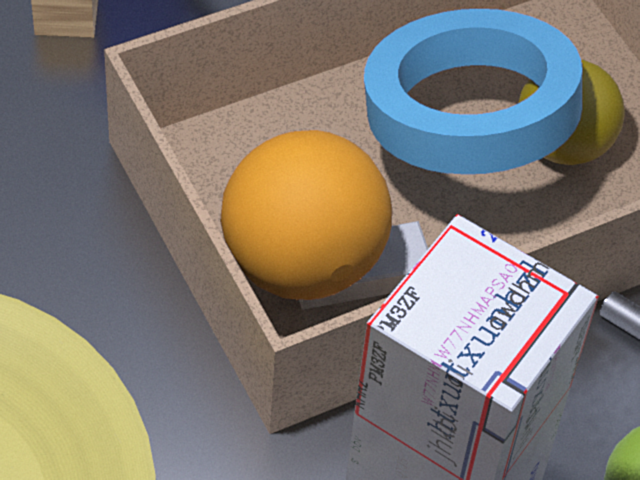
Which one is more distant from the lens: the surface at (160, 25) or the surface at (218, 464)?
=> The surface at (160, 25)
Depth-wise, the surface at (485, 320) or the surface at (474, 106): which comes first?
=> The surface at (485, 320)
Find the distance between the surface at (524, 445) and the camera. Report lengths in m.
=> About 0.791 m
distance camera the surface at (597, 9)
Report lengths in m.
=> About 1.114 m
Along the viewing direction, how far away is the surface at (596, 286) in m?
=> About 0.984 m
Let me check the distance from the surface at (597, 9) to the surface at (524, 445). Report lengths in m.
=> About 0.397 m
